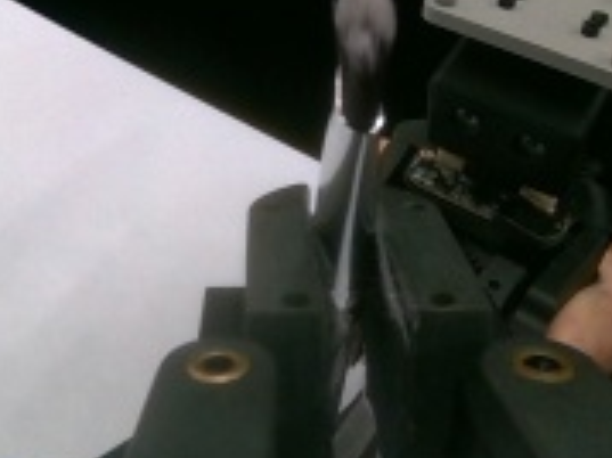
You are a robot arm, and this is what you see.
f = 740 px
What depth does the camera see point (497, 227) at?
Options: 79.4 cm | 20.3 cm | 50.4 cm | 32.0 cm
20.3 cm

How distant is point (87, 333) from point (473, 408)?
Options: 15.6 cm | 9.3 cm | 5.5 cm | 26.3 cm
26.3 cm

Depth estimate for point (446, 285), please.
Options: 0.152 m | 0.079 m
0.079 m

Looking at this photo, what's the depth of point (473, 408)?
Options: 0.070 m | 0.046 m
0.070 m

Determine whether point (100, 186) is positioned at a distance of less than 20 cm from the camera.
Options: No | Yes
No

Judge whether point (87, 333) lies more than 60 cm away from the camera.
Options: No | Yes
No

